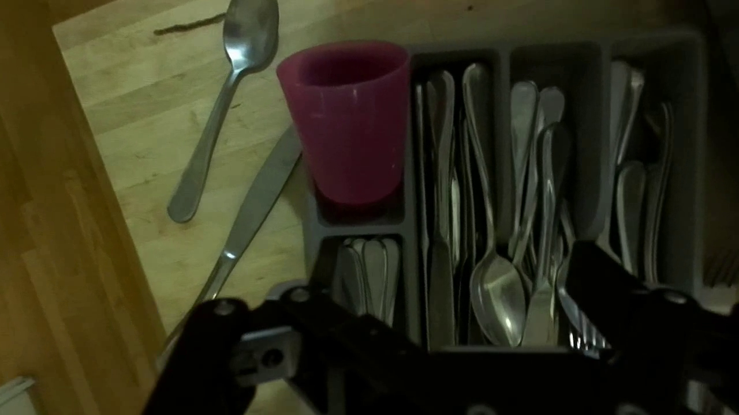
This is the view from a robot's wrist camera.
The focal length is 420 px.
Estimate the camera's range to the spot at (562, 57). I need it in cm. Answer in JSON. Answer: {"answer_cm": 27.8}
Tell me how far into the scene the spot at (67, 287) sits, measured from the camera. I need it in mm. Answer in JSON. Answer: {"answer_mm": 1360}
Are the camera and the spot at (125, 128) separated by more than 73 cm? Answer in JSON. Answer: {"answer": false}
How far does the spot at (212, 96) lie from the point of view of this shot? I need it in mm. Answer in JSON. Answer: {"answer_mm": 326}
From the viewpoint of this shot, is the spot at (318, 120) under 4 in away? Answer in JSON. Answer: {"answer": false}
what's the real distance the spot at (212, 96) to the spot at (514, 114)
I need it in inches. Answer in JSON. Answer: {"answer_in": 8.9}
